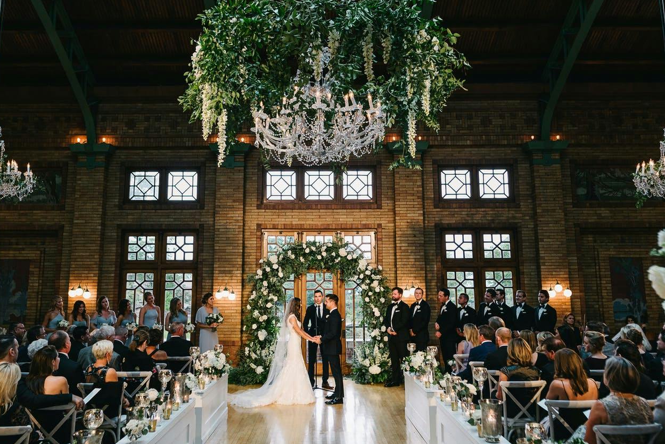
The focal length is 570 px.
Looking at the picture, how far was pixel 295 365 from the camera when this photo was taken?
29.8 ft

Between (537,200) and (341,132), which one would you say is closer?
(341,132)

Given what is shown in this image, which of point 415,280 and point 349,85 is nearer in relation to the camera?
point 349,85

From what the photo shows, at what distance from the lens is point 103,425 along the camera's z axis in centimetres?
500

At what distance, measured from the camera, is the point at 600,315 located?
12.3 meters

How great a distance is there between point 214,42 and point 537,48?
31.1 ft

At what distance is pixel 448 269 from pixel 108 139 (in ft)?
26.7

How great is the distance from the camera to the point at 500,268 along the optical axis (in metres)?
12.5

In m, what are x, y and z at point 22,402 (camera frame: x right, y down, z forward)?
(-2.28, 1.32, 4.14)

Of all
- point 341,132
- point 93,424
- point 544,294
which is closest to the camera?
point 93,424

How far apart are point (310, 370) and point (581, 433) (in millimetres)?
6766

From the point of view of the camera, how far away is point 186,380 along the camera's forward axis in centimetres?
645

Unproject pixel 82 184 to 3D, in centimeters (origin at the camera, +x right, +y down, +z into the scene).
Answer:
(-551, -83, 1228)

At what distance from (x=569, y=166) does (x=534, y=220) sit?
58.8 inches

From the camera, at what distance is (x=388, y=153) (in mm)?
12697

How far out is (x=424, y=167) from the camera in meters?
12.6

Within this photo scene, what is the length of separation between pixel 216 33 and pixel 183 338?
13.4 ft

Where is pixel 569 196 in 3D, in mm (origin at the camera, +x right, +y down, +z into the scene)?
(5197, -567, 12529)

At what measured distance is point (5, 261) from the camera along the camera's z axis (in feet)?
40.3

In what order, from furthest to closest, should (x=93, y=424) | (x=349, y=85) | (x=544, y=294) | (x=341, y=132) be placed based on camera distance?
(x=544, y=294), (x=341, y=132), (x=349, y=85), (x=93, y=424)

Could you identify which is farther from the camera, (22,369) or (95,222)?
(95,222)

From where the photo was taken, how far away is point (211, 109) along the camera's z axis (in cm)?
568

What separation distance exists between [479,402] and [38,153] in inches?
456
